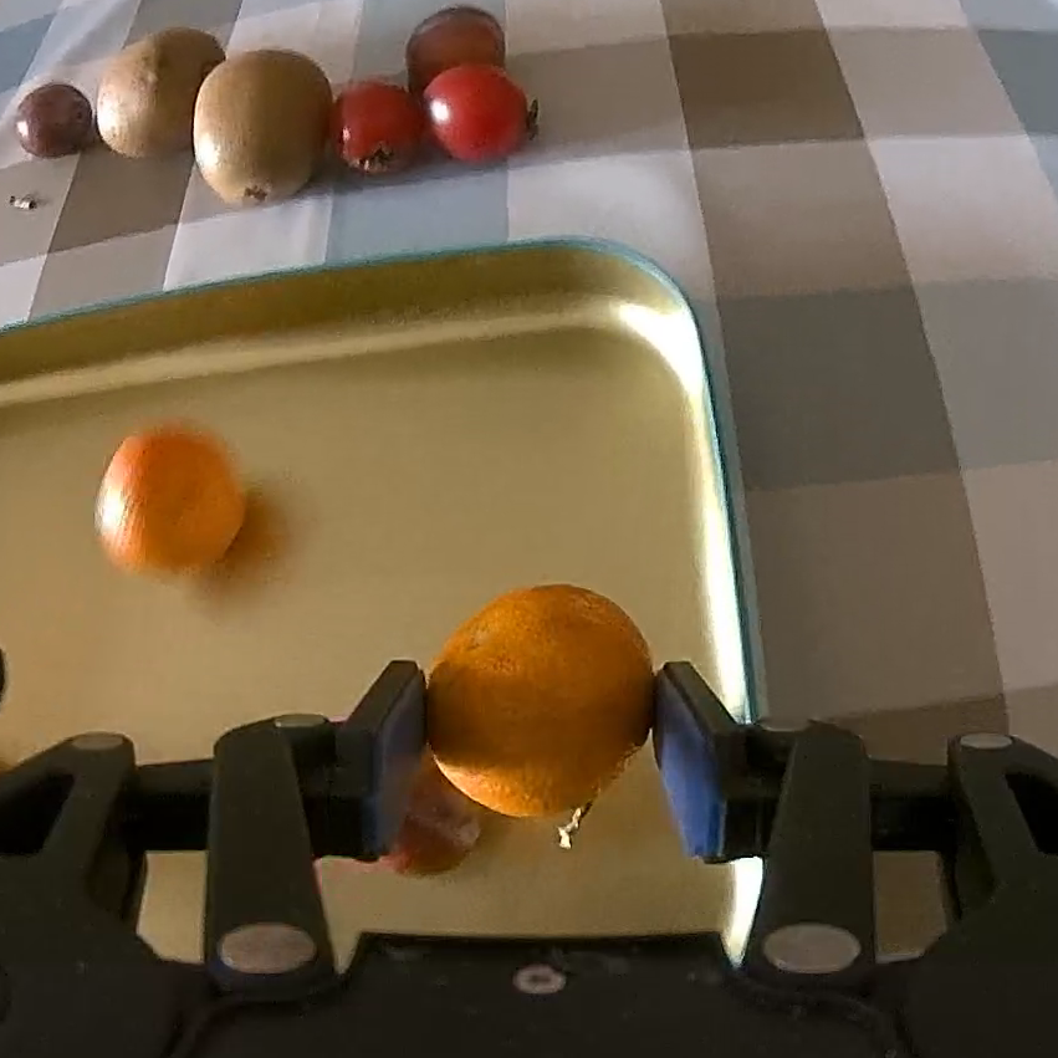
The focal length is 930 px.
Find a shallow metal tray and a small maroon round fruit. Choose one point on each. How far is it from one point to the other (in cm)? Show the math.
Shallow metal tray: pixel (455, 429), depth ≈ 26.8 cm
Small maroon round fruit: pixel (483, 119), depth ≈ 29.4 cm
Gap in the image plane ≈ 10.4 cm
Depth gap = 29.4 - 26.8 = 2.6 cm
Distance = sqrt(gap in the image plane^2 + depth gap^2) = sqrt(10.4^2 + 2.6^2) = 10.7 cm
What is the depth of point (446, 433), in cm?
26.8
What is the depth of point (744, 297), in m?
0.278
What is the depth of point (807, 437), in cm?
25.5
